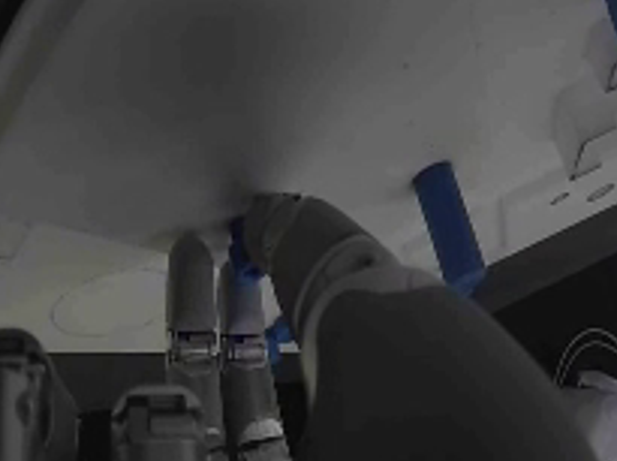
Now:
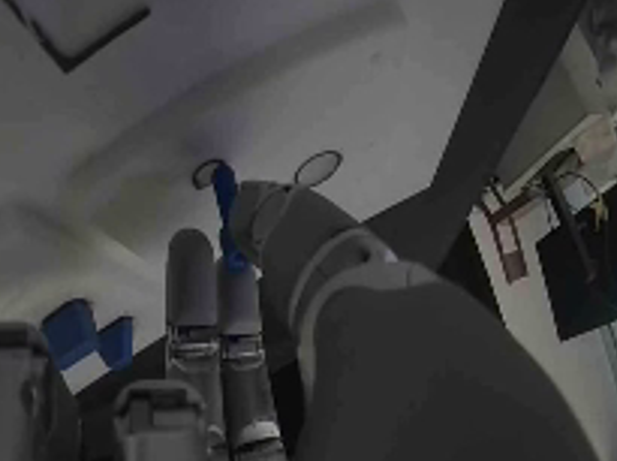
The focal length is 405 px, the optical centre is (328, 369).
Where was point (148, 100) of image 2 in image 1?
[554, 167]
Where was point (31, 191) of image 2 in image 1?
[491, 198]
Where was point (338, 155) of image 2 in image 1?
[610, 183]
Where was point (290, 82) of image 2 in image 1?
[608, 161]
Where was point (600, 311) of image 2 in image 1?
out of view
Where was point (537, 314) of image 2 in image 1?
out of view
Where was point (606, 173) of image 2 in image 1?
out of view
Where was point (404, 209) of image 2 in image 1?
out of view
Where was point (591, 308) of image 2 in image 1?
out of view
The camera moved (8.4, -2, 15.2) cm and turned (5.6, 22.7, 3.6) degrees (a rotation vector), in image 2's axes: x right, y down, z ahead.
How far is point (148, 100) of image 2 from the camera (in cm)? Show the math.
In image 1: (554, 167)
Lens distortion: too large to triangulate
Depth: about 9.4 cm
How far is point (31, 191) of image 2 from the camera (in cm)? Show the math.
In image 1: (491, 198)
Lens distortion: too large to triangulate
Depth: about 9.5 cm
